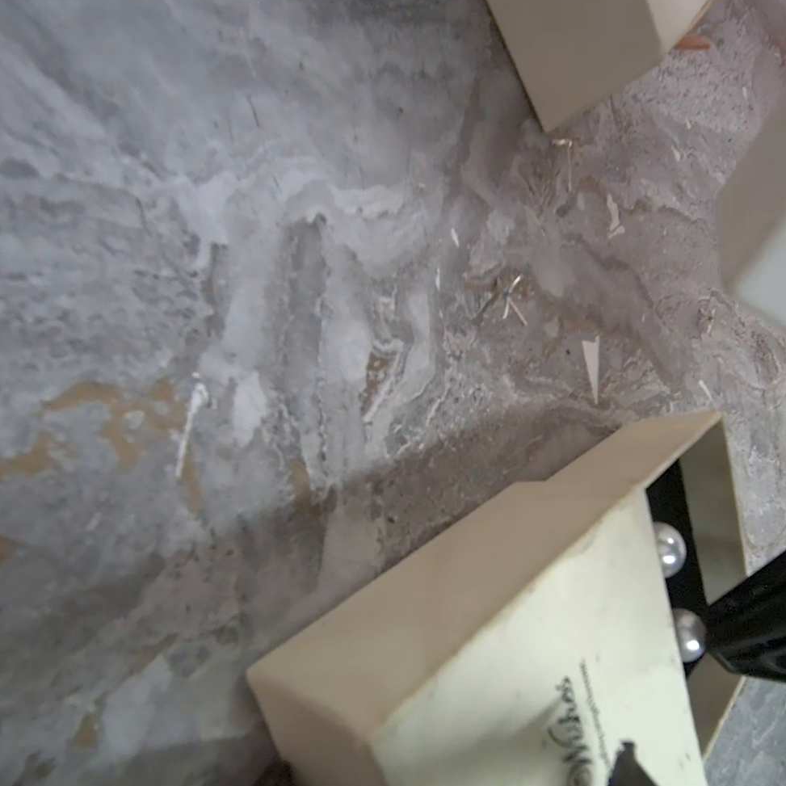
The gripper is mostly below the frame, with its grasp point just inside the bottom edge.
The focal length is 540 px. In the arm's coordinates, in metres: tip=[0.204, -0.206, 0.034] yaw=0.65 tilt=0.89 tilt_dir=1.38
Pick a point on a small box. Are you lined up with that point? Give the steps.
Small box: pixel (456, 702)
Going straight down, the gripper lands at: (450, 780)
Offset right in the picture ≈ -0.013 m
Offset up in the picture ≈ 0.019 m
Picture right, in the arm's axes = (cos(yaw), sin(yaw)) = (cos(0.65), sin(0.65)) = (0.796, 0.605)
Picture up, in the arm's axes = (-sin(yaw), cos(yaw)) = (-0.605, 0.796)
Move = offset right · picture right + offset up · picture up = -0.013 · (0.796, 0.605) + 0.019 · (-0.605, 0.796) = (-0.022, 0.007) m
Target = tip + move = (0.204, -0.206) + (-0.022, 0.007) = (0.182, -0.199) m
Distance to move = √((-0.022)² + 0.007²) = 0.023 m
Lined up (within 0.02 m)? 0.023 ≥ 0.02, so no
